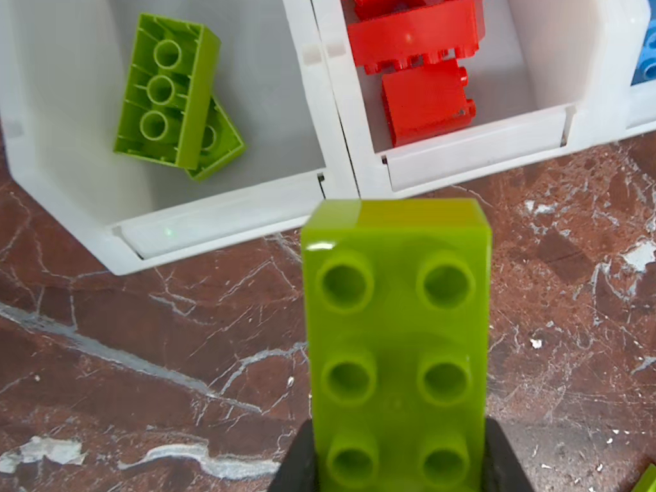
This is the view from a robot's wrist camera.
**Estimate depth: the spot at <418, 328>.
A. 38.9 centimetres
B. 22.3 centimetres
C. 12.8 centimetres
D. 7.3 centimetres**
D

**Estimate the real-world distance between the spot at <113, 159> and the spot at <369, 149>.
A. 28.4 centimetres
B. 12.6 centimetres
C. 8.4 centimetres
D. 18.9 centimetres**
B

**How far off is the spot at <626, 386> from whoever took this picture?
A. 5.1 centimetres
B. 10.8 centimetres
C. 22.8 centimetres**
C

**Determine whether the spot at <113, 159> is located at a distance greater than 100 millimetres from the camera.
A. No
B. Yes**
B

